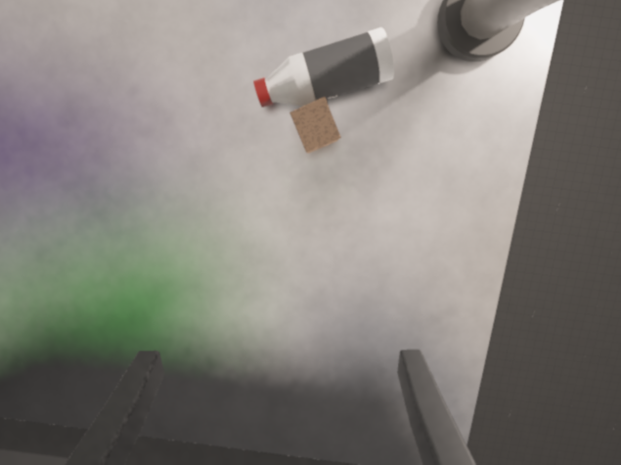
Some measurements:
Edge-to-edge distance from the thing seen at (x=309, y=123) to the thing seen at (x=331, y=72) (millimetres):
5
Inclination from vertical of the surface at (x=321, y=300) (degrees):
90
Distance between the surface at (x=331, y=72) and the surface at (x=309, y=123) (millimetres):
71
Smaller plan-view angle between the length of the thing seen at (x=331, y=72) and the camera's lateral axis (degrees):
16
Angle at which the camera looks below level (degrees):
80
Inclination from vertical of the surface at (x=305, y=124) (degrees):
90
